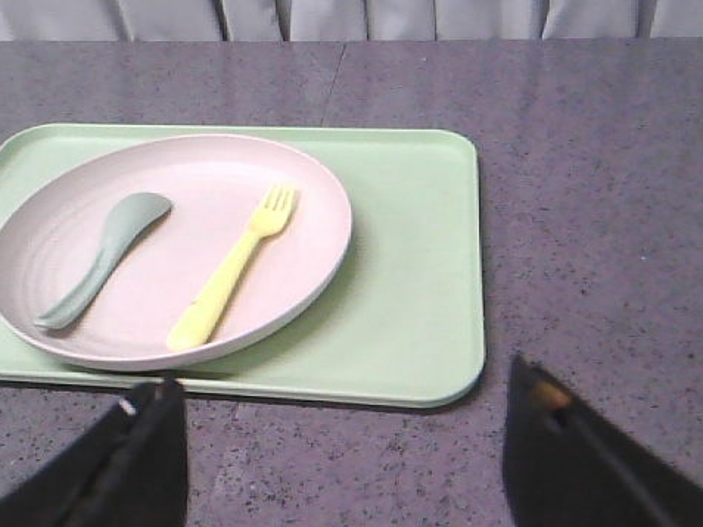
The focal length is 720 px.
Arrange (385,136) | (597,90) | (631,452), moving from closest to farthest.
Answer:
(631,452) → (385,136) → (597,90)

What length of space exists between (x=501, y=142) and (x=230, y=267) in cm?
24.5

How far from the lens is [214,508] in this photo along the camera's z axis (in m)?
0.338

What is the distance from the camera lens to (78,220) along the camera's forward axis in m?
0.494

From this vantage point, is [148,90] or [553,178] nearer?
[553,178]

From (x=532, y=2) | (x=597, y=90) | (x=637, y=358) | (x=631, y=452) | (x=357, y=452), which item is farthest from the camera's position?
(x=532, y=2)

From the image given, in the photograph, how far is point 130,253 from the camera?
0.469 m

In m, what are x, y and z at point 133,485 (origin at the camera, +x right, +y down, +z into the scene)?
(-0.027, 0.028, 0.091)

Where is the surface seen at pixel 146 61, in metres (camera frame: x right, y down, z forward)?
(-0.206, -0.203, 0.716)

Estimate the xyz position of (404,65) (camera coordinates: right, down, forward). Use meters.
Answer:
(0.050, -0.187, 0.678)

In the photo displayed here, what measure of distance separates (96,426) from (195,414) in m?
0.291

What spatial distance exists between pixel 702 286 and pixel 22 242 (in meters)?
0.416

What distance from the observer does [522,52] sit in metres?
0.688

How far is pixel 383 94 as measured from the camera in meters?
0.636

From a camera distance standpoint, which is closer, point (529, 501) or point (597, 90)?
point (529, 501)

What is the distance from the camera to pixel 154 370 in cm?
37.9

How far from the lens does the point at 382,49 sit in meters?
0.709

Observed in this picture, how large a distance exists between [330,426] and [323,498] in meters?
0.039

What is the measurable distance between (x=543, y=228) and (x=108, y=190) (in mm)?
302

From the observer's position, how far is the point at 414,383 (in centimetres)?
38.3

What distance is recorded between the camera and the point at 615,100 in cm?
60.7

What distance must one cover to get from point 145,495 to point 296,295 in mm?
339

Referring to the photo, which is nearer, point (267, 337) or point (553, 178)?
point (267, 337)
